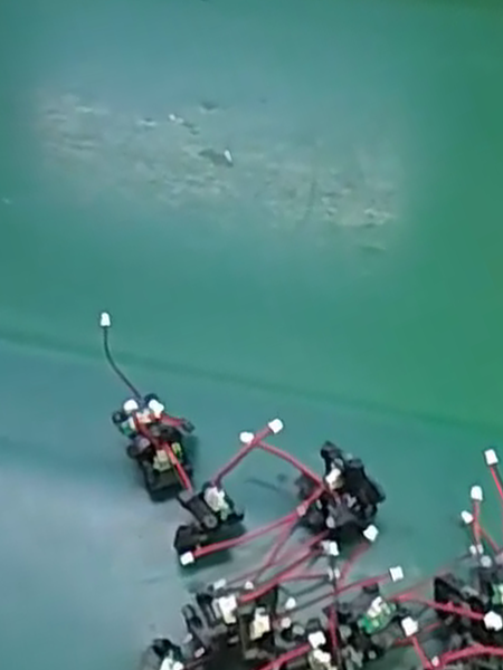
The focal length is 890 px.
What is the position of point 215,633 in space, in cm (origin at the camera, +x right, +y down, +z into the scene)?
(-1.2, 10.9, 34.5)

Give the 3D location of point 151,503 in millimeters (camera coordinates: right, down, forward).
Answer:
(-42, 71, 400)

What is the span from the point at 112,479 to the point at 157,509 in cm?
2.6

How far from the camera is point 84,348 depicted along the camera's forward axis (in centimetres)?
44.3

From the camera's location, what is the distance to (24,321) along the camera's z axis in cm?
46.6

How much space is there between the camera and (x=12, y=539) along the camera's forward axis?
40.6cm

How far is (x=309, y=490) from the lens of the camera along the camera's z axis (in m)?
0.38

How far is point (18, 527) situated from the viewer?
1.339 feet

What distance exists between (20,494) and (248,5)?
0.39 metres

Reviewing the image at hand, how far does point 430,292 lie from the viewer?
0.86 m

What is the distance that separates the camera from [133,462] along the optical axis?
0.41 m

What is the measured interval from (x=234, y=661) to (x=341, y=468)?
0.273 ft

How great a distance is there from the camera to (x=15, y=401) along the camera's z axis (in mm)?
431

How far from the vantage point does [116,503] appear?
404 mm

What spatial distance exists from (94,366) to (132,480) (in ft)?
0.20

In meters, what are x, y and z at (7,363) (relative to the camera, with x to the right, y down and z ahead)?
(-0.116, 0.012, 0.445)

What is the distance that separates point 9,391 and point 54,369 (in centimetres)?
2.2
